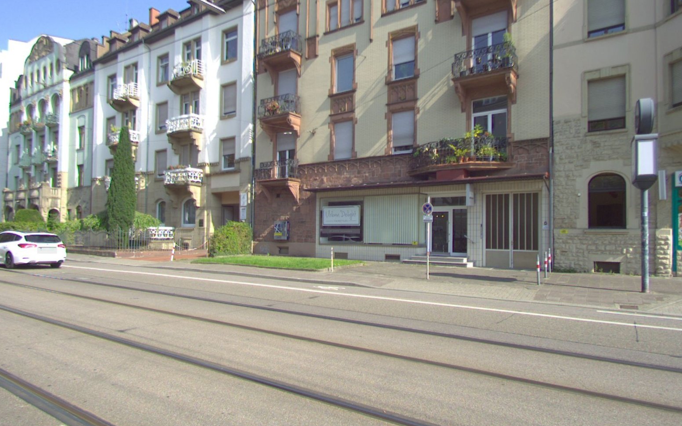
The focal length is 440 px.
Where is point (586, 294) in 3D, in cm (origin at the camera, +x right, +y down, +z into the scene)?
(667, 216, 1201)

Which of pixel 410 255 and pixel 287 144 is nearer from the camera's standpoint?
pixel 410 255

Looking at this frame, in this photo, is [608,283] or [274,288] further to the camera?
[608,283]

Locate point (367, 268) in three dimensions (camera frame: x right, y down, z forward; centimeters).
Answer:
(111, 226, 1822)

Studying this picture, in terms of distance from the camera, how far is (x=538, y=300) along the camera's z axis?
1144 cm

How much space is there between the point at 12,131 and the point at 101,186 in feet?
72.8

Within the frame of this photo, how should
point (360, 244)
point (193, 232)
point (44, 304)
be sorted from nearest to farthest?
point (44, 304) → point (360, 244) → point (193, 232)

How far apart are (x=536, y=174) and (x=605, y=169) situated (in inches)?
90.8

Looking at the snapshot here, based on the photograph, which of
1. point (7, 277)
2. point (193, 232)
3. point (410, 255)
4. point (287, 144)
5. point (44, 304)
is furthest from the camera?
point (193, 232)

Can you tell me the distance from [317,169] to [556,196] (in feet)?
38.4

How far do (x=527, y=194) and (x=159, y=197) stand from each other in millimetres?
25240

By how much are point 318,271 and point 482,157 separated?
27.0 feet

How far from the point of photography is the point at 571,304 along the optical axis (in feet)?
35.7

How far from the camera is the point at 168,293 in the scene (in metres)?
10.6

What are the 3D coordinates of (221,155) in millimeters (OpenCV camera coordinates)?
(-7817, -3672, 28612)

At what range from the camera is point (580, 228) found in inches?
650

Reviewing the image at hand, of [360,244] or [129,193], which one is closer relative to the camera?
[360,244]

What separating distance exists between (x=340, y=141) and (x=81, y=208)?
2805cm

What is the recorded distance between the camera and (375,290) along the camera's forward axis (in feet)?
44.0

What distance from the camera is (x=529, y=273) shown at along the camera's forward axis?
54.7 feet

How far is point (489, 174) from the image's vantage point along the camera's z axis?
60.8 ft

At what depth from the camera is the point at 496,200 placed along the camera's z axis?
60.8ft

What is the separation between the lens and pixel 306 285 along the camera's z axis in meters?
13.9
